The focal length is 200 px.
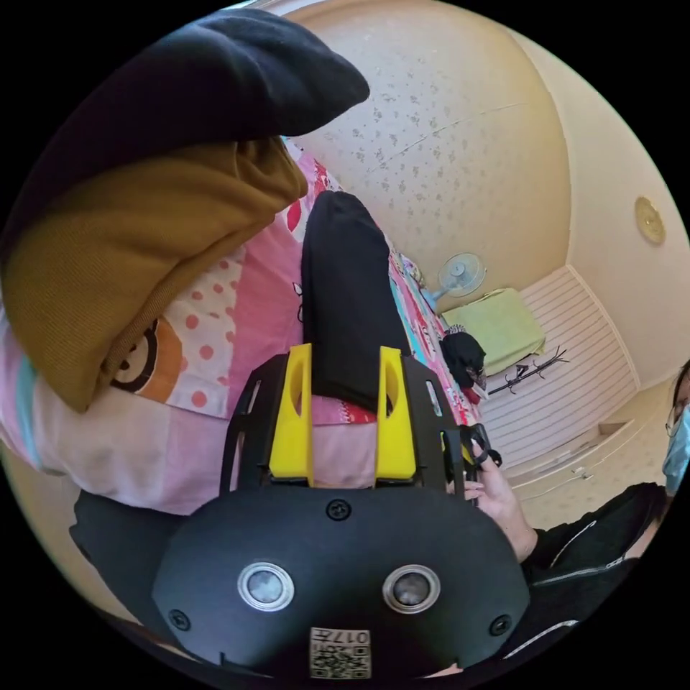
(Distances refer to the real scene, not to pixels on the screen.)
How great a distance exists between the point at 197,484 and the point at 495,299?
367.3cm

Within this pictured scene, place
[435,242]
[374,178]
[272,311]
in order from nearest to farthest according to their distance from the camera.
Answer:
[272,311] < [374,178] < [435,242]

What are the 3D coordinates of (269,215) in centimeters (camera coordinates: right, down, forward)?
(-8.3, -14.9, 18.3)

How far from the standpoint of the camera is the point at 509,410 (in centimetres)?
235.5

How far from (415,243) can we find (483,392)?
1.632 meters

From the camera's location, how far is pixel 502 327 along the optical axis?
2.501 metres

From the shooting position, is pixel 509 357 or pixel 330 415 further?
pixel 509 357

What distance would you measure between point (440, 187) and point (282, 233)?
1973 mm

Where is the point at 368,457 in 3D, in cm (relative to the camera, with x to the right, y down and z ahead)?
(3.2, 15.4, 27.8)

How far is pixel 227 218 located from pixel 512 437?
3.492 meters

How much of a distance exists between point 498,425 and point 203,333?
3425mm

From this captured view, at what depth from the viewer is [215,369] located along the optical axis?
0.484ft

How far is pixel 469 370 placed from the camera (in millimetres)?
1272

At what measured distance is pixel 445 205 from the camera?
1.588 meters

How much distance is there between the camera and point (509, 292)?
2.565m

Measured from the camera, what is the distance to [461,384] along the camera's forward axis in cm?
136.1

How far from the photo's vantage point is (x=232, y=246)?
0.579 feet

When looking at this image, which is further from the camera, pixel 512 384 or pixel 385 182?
pixel 512 384

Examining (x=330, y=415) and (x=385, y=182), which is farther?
(x=385, y=182)

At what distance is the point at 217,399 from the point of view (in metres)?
0.139

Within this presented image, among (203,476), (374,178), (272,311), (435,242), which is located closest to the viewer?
(203,476)

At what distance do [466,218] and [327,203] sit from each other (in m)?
1.940

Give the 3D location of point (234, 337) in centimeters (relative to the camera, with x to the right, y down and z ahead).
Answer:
(-10.8, -1.5, 17.9)
